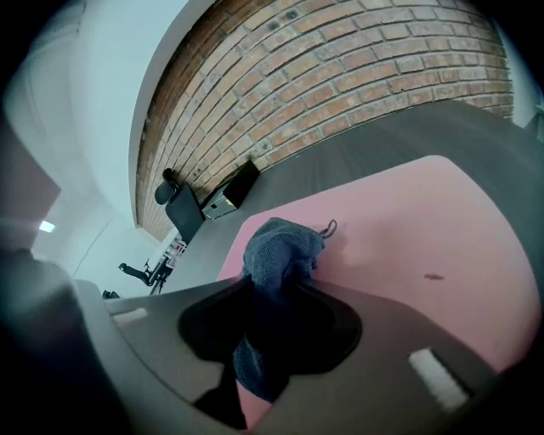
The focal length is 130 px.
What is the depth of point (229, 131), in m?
0.49
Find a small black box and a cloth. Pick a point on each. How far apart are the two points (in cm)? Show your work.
Small black box: at (227, 197), depth: about 41.7 cm
Cloth: at (282, 251), depth: about 10.0 cm
Gap in the image plane: about 17.9 cm
Depth gap = 41.7 - 10.0 = 31.7 cm
Distance = sqrt(gap in the image plane^2 + depth gap^2) = sqrt(17.9^2 + 31.7^2) = 36.4 cm
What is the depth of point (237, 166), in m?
0.61
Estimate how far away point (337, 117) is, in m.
0.36
